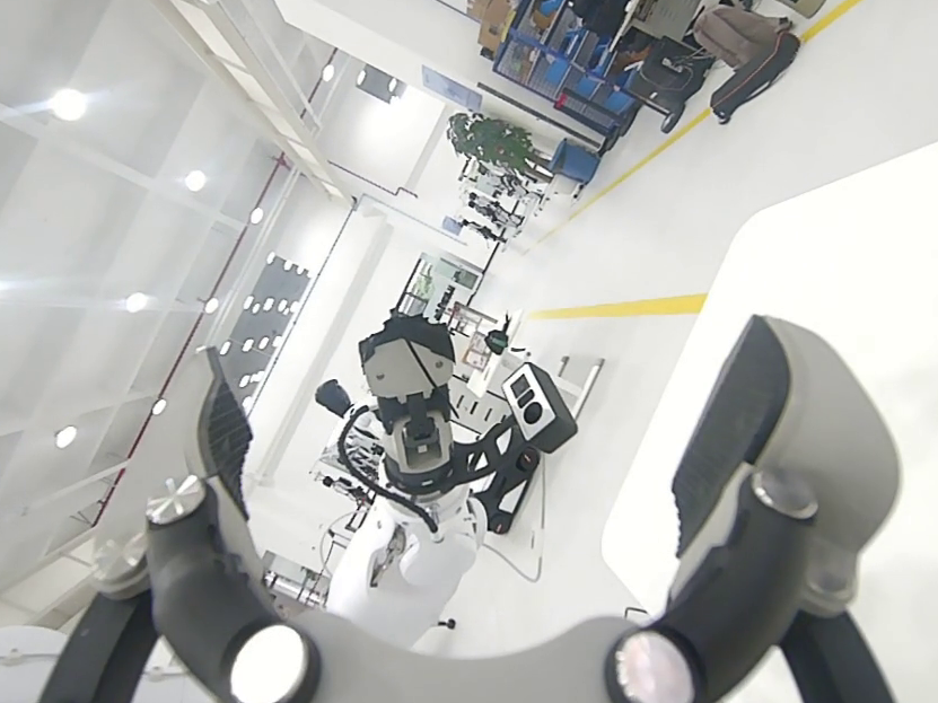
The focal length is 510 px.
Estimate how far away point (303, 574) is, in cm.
696.8
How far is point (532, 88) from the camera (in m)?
5.117
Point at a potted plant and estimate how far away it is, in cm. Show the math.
Position in the image: (500, 143)
Opposite edges: (447, 128), (539, 155)
Size in pixels = sqrt((539 - 447)^2 + (155 - 128)^2) = 96 px
True size ≈ 115.3 cm
Depth = focal length * true size / size in pixels = 510 * 115.3 / 96 = 612.5 cm
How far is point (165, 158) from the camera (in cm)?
639.7
